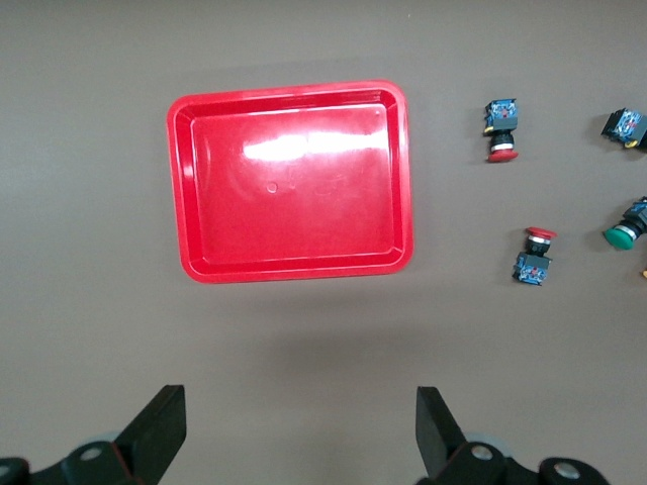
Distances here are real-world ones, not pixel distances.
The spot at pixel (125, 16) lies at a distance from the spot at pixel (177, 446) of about 617 mm.
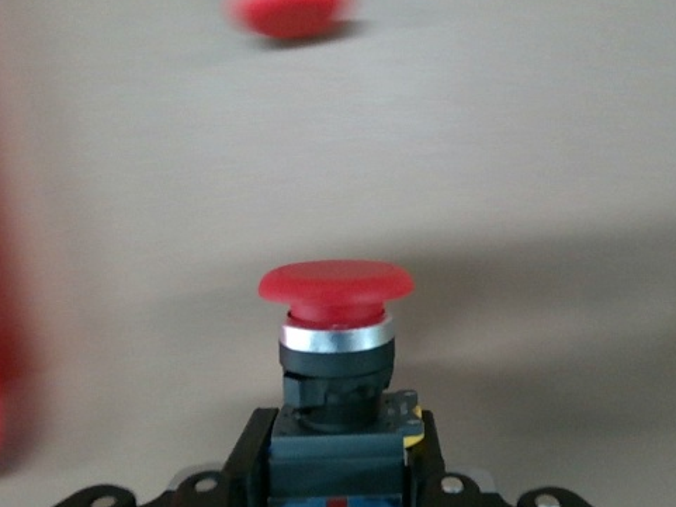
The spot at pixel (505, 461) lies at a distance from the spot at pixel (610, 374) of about 54 mm.
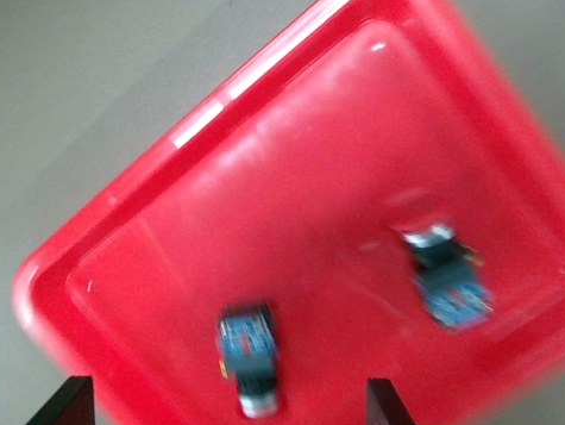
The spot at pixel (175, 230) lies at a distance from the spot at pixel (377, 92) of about 162 mm.
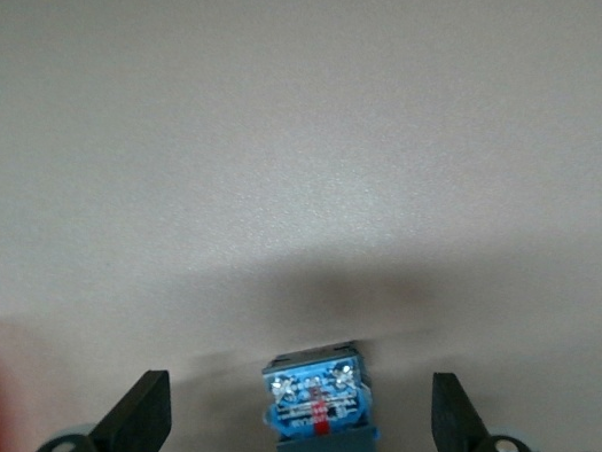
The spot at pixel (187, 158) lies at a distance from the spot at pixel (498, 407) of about 158 mm.
